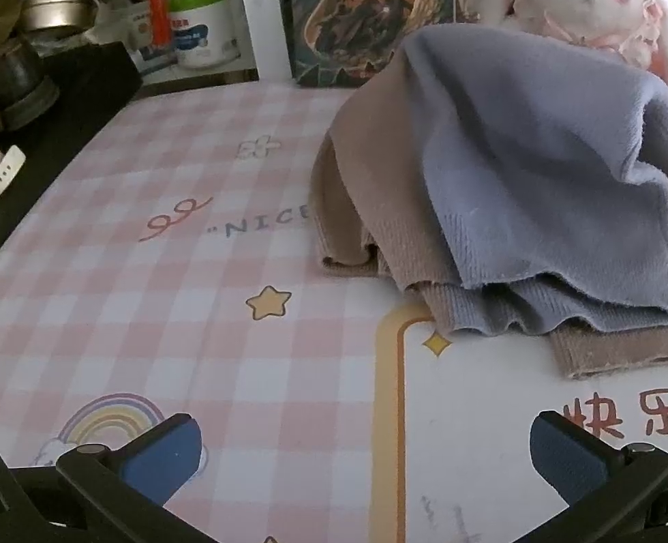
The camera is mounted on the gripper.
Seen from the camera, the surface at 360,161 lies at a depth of 30.9cm.
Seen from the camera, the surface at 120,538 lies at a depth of 6.5cm.
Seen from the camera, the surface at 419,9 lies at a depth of 42.8cm.
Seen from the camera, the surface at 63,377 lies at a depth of 26.3cm.
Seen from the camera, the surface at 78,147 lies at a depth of 48.0cm.
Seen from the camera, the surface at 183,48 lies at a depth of 58.2cm.
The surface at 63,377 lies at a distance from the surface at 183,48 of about 46.9cm.
